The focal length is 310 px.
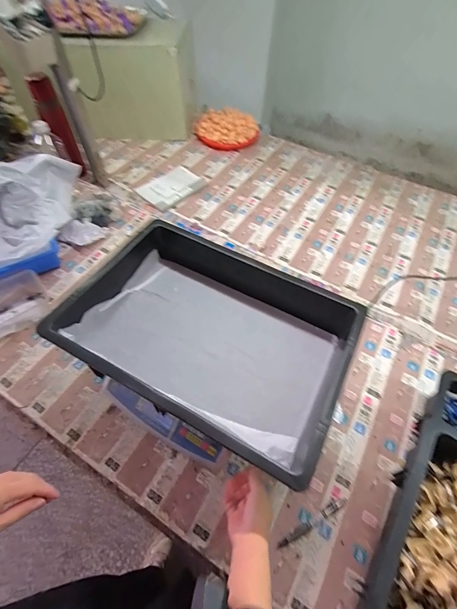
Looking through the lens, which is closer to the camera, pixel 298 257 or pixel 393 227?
pixel 298 257

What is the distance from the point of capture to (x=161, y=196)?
104.9cm

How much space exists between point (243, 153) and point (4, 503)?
1161 mm

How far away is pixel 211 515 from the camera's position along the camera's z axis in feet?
1.721

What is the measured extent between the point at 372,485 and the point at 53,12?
1.635m

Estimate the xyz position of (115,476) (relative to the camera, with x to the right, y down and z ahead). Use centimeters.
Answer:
(-20.4, 31.1, 56.2)

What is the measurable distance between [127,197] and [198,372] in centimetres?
72.0

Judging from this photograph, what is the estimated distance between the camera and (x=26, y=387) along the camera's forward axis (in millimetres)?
648

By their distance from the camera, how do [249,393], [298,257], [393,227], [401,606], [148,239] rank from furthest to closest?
[393,227] → [298,257] → [148,239] → [249,393] → [401,606]

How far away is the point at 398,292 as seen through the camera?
0.821 meters

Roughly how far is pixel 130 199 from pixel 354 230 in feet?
2.360

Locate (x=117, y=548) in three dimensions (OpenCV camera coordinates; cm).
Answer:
(-39.8, 87.7, 111.8)

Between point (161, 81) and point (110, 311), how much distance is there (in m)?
0.752

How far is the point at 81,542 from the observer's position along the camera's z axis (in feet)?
3.700

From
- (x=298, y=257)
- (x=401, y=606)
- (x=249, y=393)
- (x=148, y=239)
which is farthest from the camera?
(x=298, y=257)

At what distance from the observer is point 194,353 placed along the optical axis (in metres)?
0.580

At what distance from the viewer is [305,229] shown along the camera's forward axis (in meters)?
0.958

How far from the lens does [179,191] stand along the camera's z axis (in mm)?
1040

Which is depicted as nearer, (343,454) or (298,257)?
(343,454)

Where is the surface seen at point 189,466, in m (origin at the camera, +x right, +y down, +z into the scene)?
(-0.071, 0.296, 0.569)

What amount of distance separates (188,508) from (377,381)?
17.98 inches

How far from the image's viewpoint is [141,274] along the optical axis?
2.153ft

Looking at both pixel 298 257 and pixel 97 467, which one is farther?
pixel 298 257
